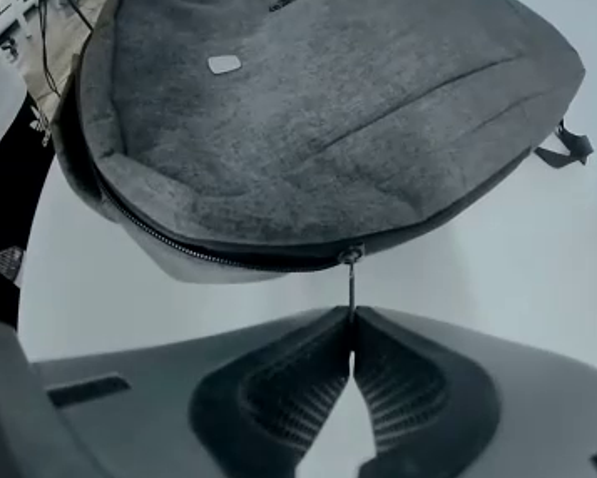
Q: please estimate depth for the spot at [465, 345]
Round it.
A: about 7 cm
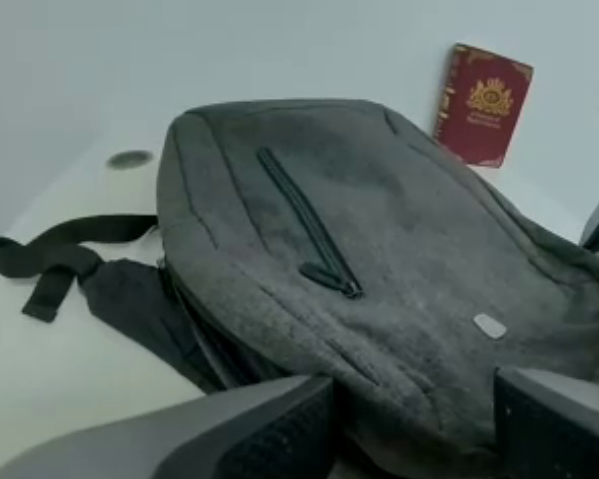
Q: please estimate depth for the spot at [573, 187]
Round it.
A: about 66 cm
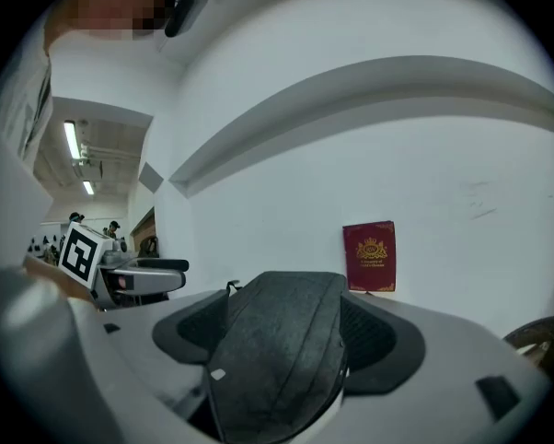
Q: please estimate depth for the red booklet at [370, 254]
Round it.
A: about 38 cm
